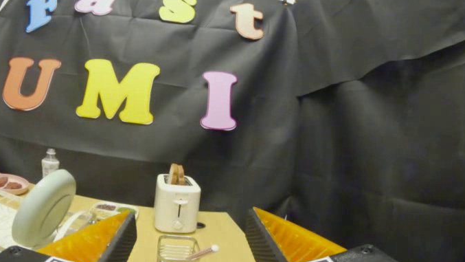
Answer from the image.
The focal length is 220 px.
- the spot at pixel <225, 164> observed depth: 38 inches.
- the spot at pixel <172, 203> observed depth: 21 inches.
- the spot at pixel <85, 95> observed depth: 30 inches.
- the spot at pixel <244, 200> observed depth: 39 inches.
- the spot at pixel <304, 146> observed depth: 40 inches.
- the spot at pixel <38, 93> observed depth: 27 inches.
